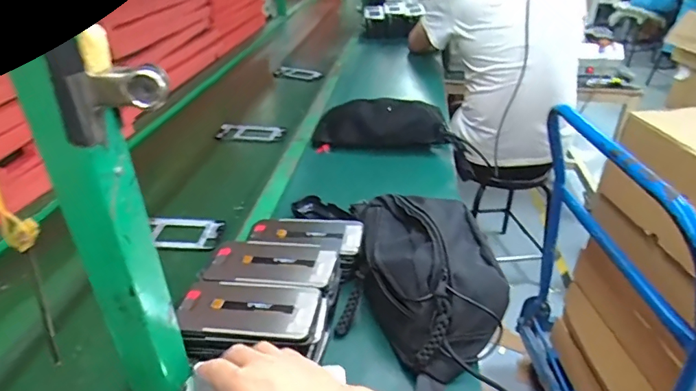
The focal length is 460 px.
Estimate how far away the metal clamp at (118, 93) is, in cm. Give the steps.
Edge pixels: (61, 115), (169, 86)
True size ≈ 7.4 cm
Apparent size = √((169 − 61)² + (115 − 86)²) = 112 px
Depth = focal length × true size ÷ apparent size = 460 × 7.4 ÷ 112 = 30.4 cm
